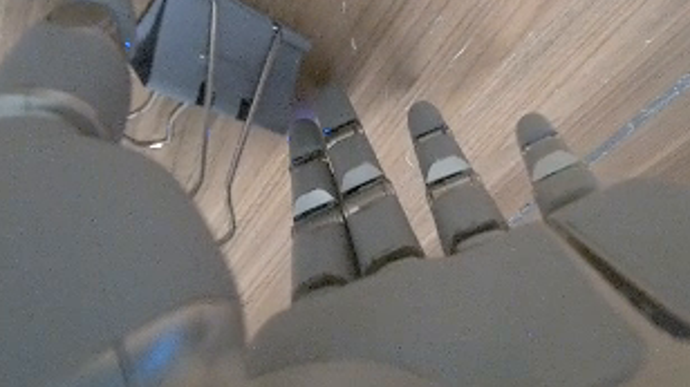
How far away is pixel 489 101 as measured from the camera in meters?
0.25

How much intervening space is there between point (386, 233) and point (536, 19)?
0.14 meters

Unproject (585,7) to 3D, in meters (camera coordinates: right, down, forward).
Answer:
(0.108, -0.077, 0.215)

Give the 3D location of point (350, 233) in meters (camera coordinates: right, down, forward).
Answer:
(0.002, 0.009, 0.121)

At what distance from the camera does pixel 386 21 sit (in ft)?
0.60

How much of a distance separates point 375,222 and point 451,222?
0.70 inches

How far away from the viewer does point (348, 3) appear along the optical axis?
0.17 m

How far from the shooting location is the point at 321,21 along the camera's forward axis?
0.17 m

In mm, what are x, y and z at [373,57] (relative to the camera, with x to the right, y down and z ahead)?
(11, -51, 195)

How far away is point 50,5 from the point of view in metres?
0.14

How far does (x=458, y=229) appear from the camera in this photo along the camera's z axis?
0.364 feet

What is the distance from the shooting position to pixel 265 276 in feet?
1.06

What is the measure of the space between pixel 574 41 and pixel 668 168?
0.885 feet

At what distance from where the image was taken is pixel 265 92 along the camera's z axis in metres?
0.16

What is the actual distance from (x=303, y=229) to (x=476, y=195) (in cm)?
4.3

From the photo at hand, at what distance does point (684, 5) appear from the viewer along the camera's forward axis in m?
0.24
